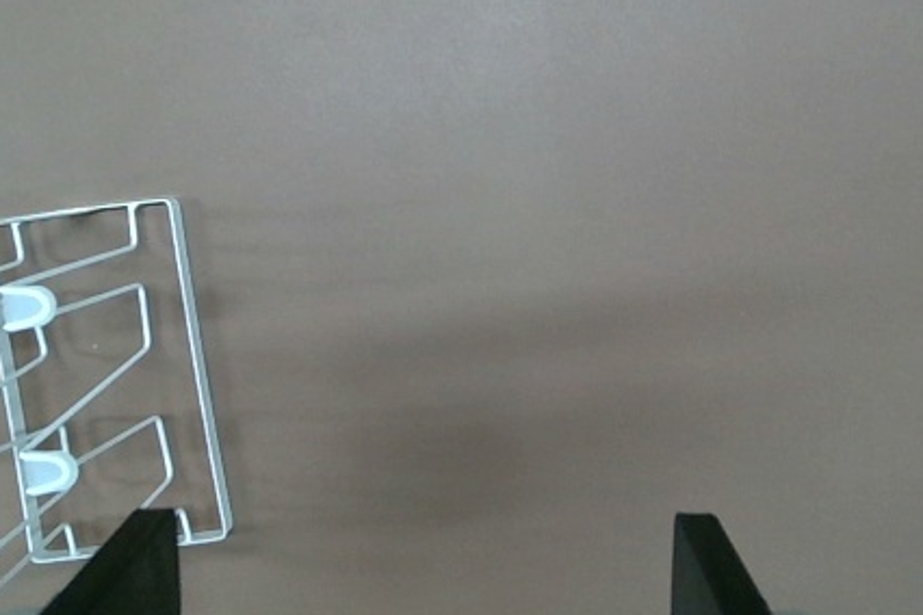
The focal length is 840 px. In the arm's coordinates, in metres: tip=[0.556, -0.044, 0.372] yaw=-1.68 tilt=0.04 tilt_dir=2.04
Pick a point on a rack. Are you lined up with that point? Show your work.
Rack: pixel (109, 382)
Going straight down, the gripper lands at: (485, 243)
Error right in the image ≈ -0.246 m
Error up in the image ≈ -0.086 m
Image right, in the arm's axes = (cos(yaw), sin(yaw)) = (cos(-1.68), sin(-1.68)) = (-0.109, -0.994)
Image up, in the arm's axes = (-sin(yaw), cos(yaw)) = (0.994, -0.109)
Move = error right × image right + error up × image up = -0.246 × (-0.109, -0.994) + (-0.086) × (0.994, -0.109) = (-0.059, 0.254) m
New position = tip + move = (0.556, -0.044) + (-0.059, 0.254) = (0.497, 0.210) m
Distance to move = √((-0.059)² + 0.254²) = 0.261 m
Lined up (within 0.02 m)? 0.261 ≥ 0.02, so no
